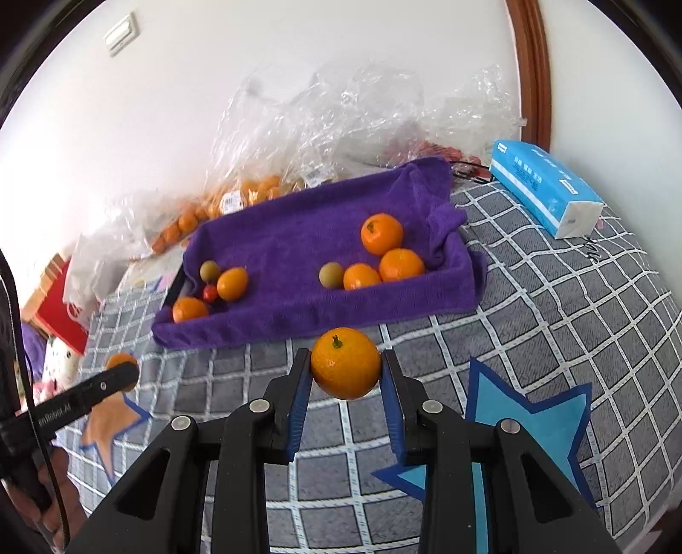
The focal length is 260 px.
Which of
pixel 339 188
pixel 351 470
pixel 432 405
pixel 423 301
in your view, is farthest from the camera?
pixel 339 188

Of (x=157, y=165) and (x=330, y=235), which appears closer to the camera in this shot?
(x=330, y=235)

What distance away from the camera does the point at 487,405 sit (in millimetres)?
149

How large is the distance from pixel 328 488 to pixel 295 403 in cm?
10.5

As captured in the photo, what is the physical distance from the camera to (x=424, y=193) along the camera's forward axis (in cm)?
27.2

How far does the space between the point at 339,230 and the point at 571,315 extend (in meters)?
0.269

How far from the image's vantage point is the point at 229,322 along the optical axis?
0.217m

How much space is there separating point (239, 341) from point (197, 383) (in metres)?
0.063

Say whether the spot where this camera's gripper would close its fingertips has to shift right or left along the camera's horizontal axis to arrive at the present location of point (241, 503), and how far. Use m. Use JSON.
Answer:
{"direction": "left", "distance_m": 0.024}

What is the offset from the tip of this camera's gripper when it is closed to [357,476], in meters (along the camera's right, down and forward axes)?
(0.007, 0.082, 0.008)

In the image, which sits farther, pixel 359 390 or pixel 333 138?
pixel 333 138

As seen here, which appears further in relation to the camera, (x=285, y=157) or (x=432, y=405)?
(x=285, y=157)

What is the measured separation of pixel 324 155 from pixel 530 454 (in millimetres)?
392

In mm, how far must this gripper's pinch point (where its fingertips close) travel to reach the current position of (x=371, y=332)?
90

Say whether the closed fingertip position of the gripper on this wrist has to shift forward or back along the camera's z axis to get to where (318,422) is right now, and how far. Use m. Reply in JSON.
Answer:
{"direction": "forward", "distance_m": 0.043}

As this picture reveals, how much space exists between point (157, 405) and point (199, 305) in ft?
0.395

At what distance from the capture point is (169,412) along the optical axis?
19.3cm

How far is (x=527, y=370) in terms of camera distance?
0.154 metres

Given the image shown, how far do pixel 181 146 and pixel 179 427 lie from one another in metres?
0.564

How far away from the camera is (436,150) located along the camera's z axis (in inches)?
14.00

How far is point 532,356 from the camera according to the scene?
15.8cm

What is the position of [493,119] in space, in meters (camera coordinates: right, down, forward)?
(0.252, -0.291, 0.324)

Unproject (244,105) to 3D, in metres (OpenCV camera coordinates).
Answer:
(-0.158, -0.287, 0.311)

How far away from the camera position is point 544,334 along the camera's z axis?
0.156 metres

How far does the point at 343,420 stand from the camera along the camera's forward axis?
0.169 m

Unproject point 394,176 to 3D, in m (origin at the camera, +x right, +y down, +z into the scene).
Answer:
(0.065, -0.152, 0.326)

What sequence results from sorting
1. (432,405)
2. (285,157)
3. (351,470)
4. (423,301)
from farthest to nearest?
(285,157), (423,301), (351,470), (432,405)
